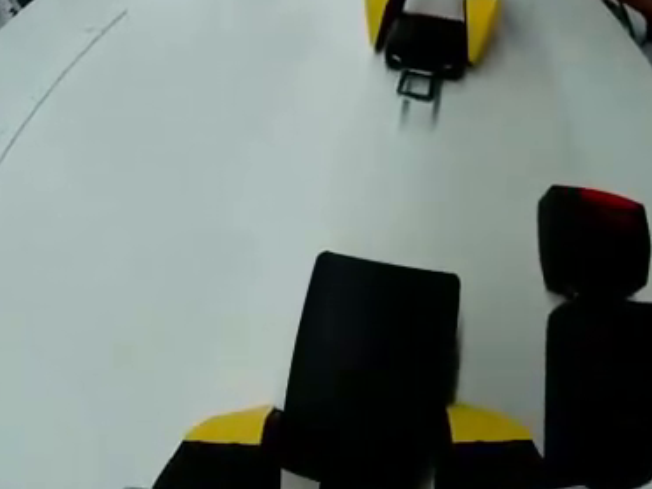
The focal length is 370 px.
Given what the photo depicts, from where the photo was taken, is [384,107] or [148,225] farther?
[384,107]

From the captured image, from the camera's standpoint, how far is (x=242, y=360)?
139mm

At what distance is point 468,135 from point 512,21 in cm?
16.8

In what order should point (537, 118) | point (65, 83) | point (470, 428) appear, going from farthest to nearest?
1. point (65, 83)
2. point (537, 118)
3. point (470, 428)

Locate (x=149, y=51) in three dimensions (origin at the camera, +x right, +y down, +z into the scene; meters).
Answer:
(-0.156, -0.164, 0.265)

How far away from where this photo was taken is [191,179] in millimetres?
186

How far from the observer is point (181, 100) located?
22.1 centimetres

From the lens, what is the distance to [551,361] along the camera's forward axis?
0.115 meters

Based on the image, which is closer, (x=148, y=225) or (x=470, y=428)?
(x=470, y=428)

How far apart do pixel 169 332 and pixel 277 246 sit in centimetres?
6.1

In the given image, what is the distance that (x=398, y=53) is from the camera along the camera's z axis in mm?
203

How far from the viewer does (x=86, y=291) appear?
0.160 metres

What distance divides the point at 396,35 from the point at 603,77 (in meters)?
0.173

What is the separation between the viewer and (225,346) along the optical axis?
0.469 ft

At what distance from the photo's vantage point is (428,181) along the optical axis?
172 millimetres

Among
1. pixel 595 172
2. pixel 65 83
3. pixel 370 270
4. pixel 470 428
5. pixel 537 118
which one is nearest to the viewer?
pixel 470 428

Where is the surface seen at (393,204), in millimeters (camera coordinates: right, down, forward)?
(31, -18, 168)

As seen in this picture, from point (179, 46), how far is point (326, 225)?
220 mm

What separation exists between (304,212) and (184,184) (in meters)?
0.068

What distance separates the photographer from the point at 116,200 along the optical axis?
0.185m

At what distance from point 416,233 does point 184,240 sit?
10.7cm

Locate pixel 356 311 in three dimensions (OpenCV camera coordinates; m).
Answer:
(0.010, 0.021, 0.115)

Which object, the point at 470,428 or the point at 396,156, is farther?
the point at 396,156
